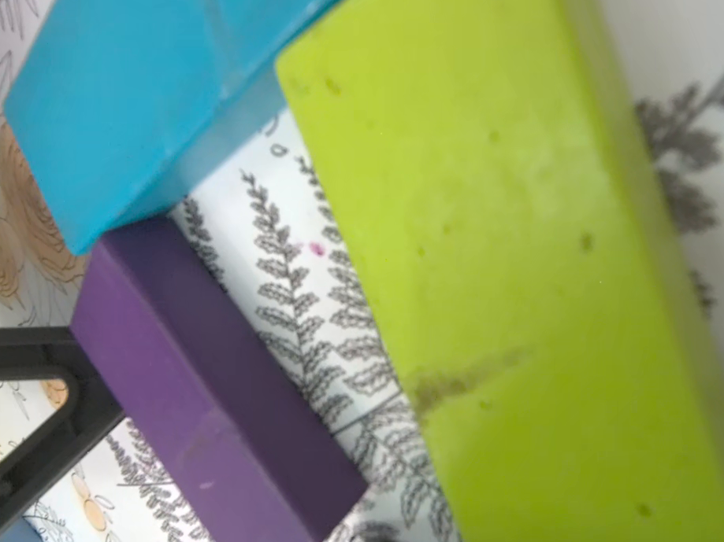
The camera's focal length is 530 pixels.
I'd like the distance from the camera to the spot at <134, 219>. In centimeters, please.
about 9.3 centimeters
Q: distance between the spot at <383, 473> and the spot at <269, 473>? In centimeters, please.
about 1.9 centimeters
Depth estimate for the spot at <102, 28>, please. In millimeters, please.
about 74 millimeters
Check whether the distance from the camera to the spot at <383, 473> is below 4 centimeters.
no
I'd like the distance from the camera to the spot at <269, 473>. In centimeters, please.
about 8.3 centimeters
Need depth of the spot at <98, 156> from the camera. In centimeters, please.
about 8.3 centimeters
